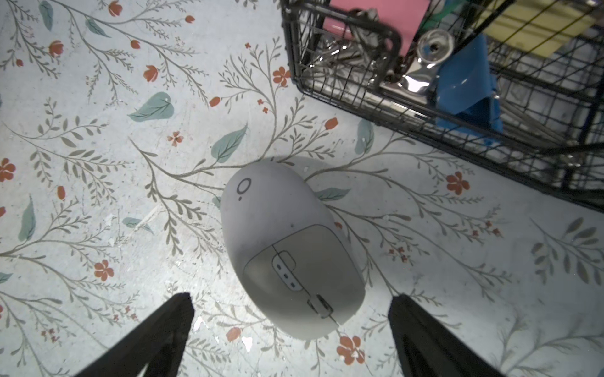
Query: Let me know whether the grey mouse exceeds 140 mm in width. (yes/no)
Result: No
Query: Could you estimate how far the grey mouse is from the camera, in millimeters? Number only.
Result: 107
